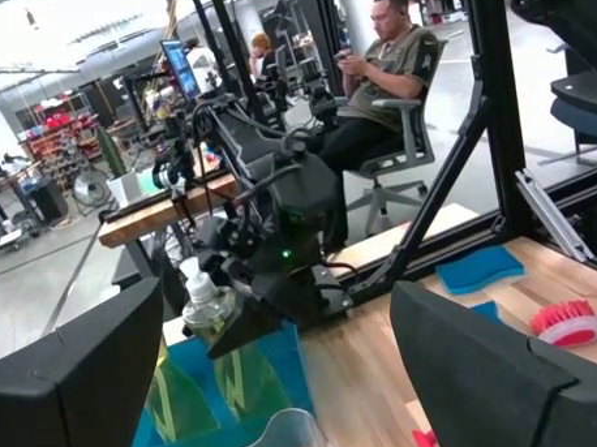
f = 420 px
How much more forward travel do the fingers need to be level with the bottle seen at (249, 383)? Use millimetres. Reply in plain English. The gripper's remaining advance to be level with the bottle seen at (249, 383) is 298 mm.
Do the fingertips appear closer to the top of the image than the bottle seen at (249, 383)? Yes.
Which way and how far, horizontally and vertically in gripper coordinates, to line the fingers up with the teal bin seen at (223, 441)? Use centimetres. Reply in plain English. Aligning the claw with the teal bin seen at (223, 441) in gripper coordinates takes 4.0 cm to the left and 34.2 cm down.
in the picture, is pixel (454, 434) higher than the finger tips No.
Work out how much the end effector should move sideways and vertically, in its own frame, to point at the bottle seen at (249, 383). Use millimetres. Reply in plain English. Aligning the claw with the bottle seen at (249, 383) in the gripper frame takes 10 mm to the left and 276 mm down.
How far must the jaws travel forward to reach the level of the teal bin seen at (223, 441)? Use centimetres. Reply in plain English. The approach-axis offset between the TCP and the teal bin seen at (223, 441) is 27.8 cm.
